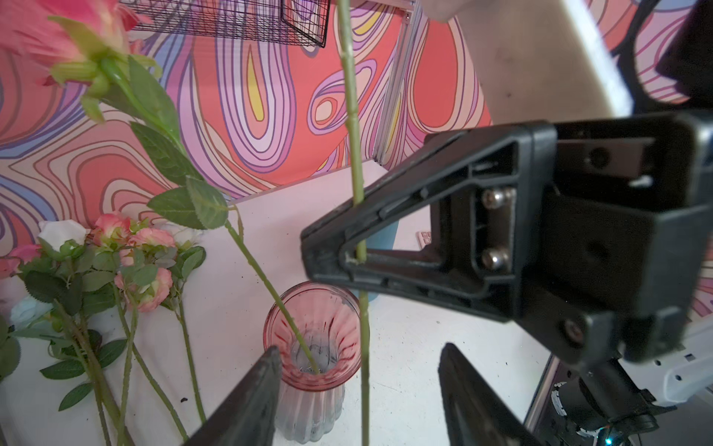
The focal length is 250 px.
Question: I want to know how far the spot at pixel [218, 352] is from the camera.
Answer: 39.7 centimetres from the camera.

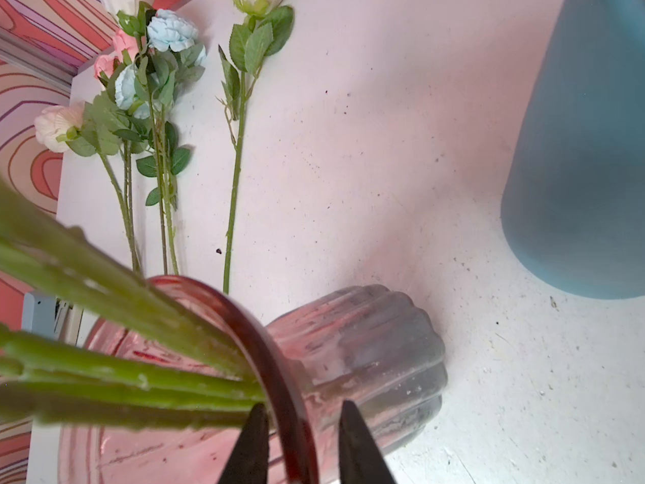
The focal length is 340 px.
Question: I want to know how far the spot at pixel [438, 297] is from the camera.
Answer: 27.3 centimetres from the camera.

